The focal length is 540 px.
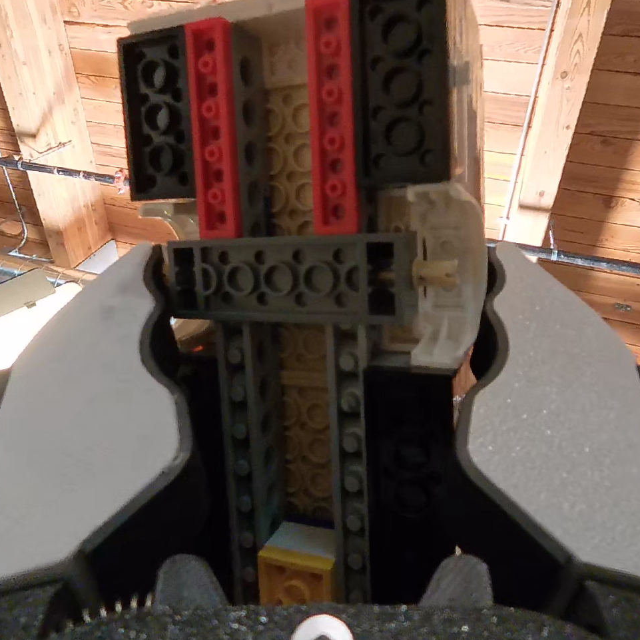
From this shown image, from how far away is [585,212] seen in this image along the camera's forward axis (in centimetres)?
239.0

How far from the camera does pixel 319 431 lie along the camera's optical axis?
11.5cm

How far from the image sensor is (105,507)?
0.068 m

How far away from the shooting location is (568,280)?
2.629 meters

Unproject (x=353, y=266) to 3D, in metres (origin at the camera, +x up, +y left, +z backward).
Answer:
(0.010, -0.006, -0.096)

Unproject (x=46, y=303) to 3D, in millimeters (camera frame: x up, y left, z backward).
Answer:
(30, 439, -873)

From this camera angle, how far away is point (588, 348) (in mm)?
91

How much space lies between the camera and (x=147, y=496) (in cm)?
6.9

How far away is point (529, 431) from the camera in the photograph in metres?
0.077

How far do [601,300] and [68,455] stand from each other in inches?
115.16

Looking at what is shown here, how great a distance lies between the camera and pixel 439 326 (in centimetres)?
10.3

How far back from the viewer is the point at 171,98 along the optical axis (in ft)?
0.343

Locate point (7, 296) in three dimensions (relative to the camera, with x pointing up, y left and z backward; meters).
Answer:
(0.040, 0.477, -0.831)
